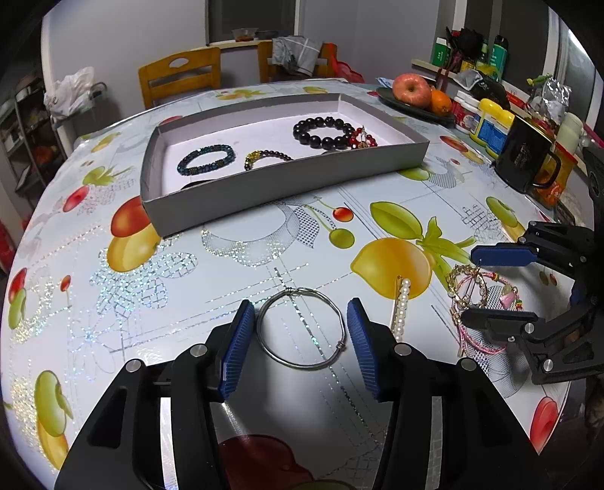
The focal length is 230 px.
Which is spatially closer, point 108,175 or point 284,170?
point 284,170

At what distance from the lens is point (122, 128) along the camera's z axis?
1.147 ft

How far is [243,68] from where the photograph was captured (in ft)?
3.159

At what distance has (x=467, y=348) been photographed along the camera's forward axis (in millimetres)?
113

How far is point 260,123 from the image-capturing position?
0.300m

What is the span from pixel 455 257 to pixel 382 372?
137 mm

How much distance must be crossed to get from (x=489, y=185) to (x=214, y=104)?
1.696 ft

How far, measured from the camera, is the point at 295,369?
0.358 ft

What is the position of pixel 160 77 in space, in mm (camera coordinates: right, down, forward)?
(-685, -829, 727)

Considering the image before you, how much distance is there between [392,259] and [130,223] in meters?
0.224

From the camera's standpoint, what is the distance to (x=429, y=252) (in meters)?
0.163

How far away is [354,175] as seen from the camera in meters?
0.208

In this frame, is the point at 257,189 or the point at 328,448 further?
the point at 257,189

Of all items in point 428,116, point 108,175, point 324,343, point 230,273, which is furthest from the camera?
point 428,116

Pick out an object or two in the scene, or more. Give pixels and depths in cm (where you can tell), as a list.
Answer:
- table (226, 286): 13.9 cm
- silver wire bangle (302, 328)
- large black bead bracelet (323, 132)
- dark teal bead bracelet (205, 159)

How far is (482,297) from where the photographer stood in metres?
0.137

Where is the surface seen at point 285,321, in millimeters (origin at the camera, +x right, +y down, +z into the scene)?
(-10, 41, 127)

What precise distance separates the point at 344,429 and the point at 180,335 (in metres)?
0.103
